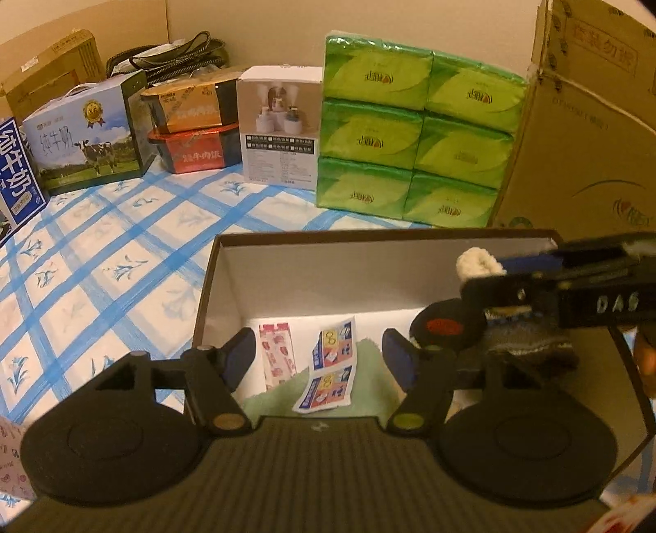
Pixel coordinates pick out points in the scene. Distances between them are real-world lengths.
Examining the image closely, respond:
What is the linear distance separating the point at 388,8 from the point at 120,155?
33.41 inches

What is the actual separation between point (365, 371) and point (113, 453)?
0.21 meters

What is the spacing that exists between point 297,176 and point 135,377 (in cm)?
43.9

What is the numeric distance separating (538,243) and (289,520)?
339 millimetres

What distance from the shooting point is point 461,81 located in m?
0.30

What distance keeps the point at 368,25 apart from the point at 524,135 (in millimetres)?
746

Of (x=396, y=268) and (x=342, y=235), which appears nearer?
(x=342, y=235)

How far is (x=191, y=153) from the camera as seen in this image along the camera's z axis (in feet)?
1.66

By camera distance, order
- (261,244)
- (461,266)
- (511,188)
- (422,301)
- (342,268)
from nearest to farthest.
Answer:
1. (461,266)
2. (261,244)
3. (342,268)
4. (422,301)
5. (511,188)

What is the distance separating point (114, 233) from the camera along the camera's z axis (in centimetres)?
40.6

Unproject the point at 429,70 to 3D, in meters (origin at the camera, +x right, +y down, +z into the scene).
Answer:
(0.135, -0.230, 0.303)

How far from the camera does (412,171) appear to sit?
39.4 cm

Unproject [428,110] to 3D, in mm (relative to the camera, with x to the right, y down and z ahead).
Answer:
(138, -188, 336)

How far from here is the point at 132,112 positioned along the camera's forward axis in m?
0.46

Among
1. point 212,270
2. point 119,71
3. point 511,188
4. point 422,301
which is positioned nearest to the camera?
point 212,270

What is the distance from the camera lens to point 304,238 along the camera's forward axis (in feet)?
0.80

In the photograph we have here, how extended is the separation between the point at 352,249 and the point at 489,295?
129 millimetres

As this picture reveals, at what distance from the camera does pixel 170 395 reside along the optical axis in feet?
0.78

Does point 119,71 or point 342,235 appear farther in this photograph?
point 119,71

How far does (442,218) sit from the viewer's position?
1.401 ft

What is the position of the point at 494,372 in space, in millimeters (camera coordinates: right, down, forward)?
(53, 34, 76)

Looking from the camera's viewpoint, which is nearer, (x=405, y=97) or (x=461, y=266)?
(x=461, y=266)

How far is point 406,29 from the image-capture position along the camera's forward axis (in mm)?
703
